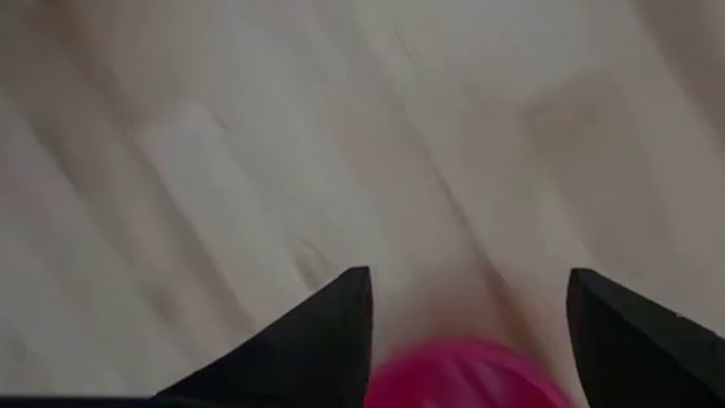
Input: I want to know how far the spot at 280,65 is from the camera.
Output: roughly 267 millimeters
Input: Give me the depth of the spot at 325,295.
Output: roughly 90 millimeters
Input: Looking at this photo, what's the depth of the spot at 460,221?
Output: roughly 264 millimeters
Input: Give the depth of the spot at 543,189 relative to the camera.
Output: roughly 250 millimeters
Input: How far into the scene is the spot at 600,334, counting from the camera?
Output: roughly 85 millimeters
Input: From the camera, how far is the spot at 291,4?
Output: roughly 258 millimeters
